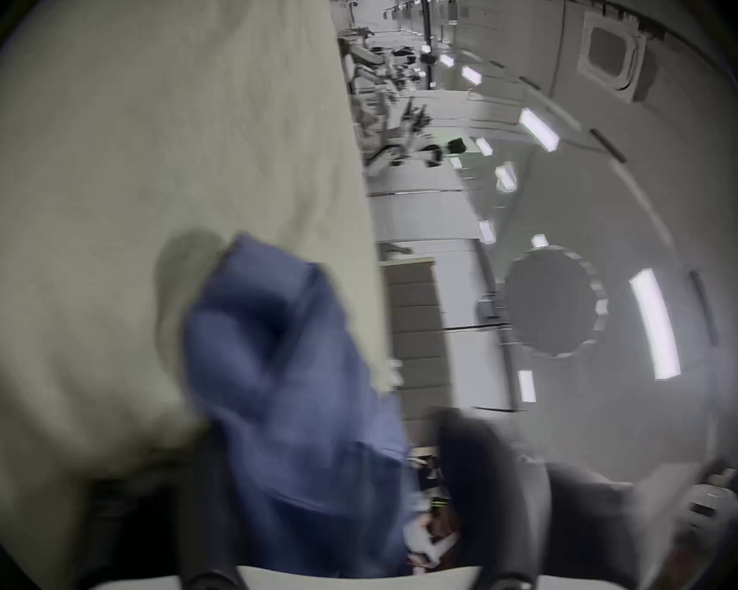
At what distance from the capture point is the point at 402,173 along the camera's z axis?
3843 millimetres

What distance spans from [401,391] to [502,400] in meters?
6.38

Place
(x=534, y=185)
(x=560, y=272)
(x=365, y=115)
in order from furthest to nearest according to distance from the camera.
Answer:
(x=534, y=185) > (x=560, y=272) > (x=365, y=115)

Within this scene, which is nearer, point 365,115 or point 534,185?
point 365,115

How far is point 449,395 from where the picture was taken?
1.19 meters

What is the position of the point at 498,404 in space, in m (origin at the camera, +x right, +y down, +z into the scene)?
(3.688, 3.034, 5.834)

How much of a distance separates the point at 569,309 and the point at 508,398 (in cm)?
585.9

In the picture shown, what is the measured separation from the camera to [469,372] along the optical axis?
6.41 meters

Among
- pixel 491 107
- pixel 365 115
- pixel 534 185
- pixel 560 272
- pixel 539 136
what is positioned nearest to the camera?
pixel 365 115

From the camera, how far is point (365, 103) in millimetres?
1223

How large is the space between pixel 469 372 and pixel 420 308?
235.80 inches

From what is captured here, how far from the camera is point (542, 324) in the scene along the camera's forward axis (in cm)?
147.6

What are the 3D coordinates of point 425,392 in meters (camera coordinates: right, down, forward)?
(0.304, 0.513, 1.209)

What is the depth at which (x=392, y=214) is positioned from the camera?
11.139 ft

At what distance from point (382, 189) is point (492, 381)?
587.2 centimetres

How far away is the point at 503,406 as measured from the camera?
577.4cm

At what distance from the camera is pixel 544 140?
295.5 cm

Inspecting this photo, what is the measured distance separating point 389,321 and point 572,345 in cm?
133.6

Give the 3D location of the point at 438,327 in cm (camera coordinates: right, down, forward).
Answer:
(40.6, 18.8, 137.5)

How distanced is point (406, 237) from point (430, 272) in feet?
5.56

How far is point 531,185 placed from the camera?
6044 mm

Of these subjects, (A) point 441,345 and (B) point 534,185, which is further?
(B) point 534,185

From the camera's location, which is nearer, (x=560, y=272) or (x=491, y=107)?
(x=560, y=272)
